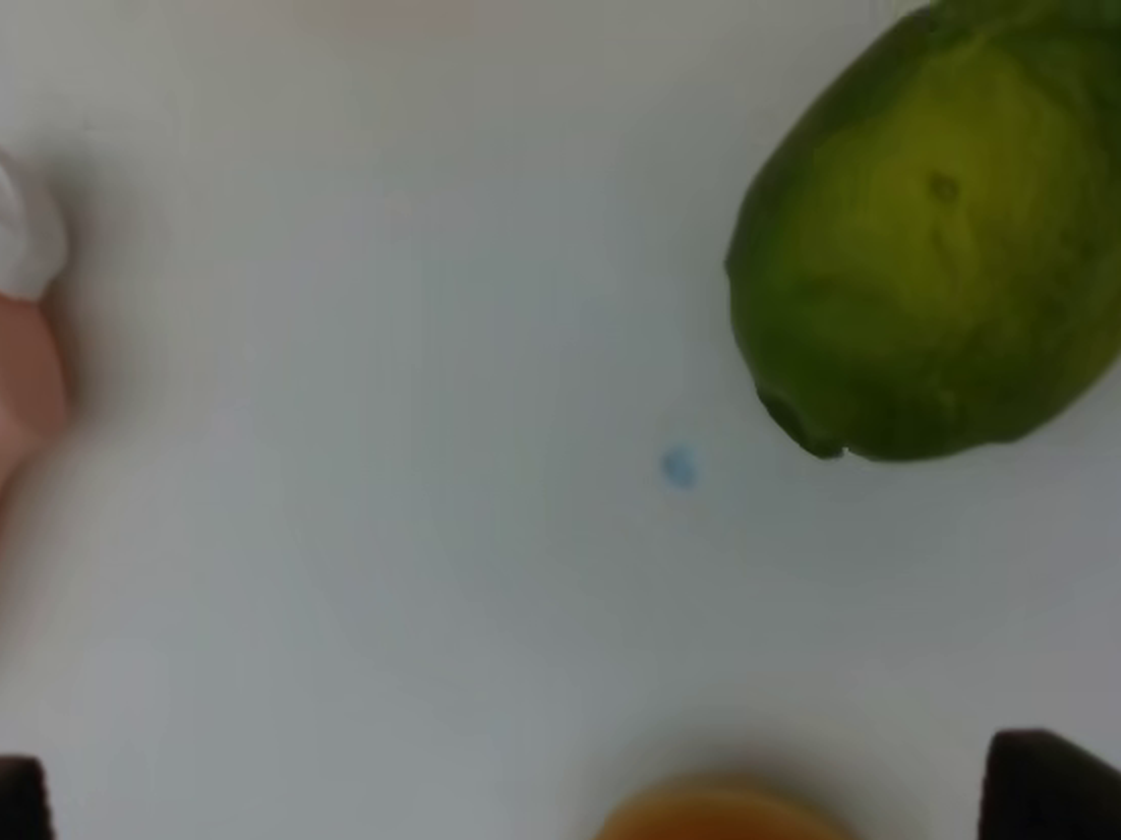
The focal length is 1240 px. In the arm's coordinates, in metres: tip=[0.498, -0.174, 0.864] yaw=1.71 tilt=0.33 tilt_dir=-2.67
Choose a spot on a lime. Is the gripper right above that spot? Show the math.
Lime: at (936, 245)
Going straight down, the gripper lands at: (542, 581)
Offset right in the picture ≈ 0.059 m
Offset up in the picture ≈ 0.061 m
Picture right, in the arm's axes = (cos(yaw), sin(yaw)) = (cos(1.71), sin(1.71)) = (-0.139, 0.990)
Picture up, in the arm's axes = (-sin(yaw), cos(yaw)) = (-0.990, -0.139)
Move = offset right * picture right + offset up * picture up = 0.059 * (-0.139, 0.990) + 0.061 * (-0.990, -0.139) = (-0.069, 0.050) m
Goal = tip + move = (0.498, -0.174) + (-0.069, 0.050) = (0.429, -0.124) m
Distance to move = sqrt((-0.069)^2 + 0.050^2) = 0.085 m
Lined up (within 0.02 m)? 0.085 >= 0.02, so no
